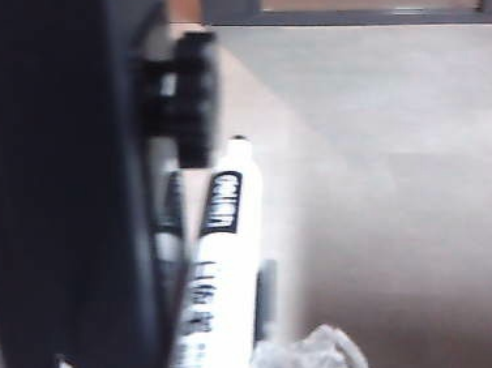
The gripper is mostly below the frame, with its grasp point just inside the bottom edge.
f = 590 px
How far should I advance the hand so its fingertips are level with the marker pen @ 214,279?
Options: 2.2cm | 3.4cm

2.2cm

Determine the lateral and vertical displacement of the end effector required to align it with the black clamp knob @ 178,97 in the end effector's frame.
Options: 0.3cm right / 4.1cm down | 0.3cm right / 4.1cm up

0.3cm right / 4.1cm up

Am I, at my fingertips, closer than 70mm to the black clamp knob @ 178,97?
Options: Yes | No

Yes

